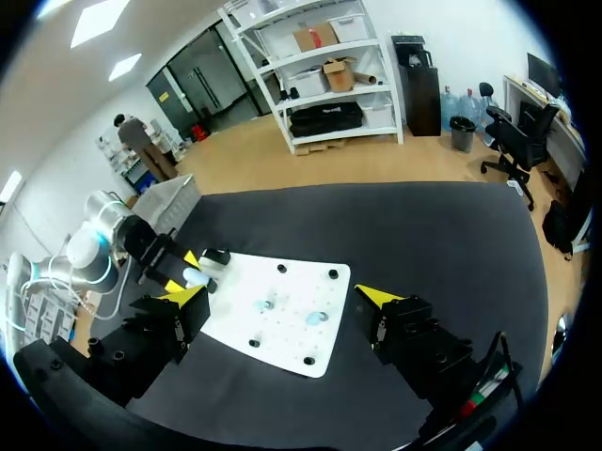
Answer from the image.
1. If I'm looking through this camera, how far away is the point at [451, 186]? Measure in feet. A rough figure will do.
1 foot
2. camera to the point at [130, 189] distance pls
Measure in feet. A rough figure will do.
10 feet
3. In this picture, how far from the camera is the point at [323, 146]? Measure in feet. A rough figure will do.
6 feet
